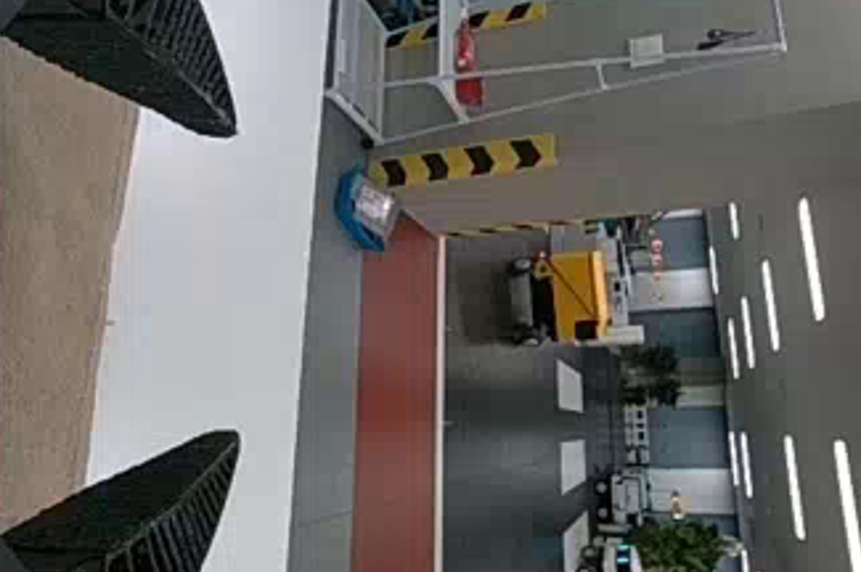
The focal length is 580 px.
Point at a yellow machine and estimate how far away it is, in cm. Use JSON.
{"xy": [557, 284], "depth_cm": 470.4}
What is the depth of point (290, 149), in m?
0.538
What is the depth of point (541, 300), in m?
4.830
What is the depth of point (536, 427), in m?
5.330
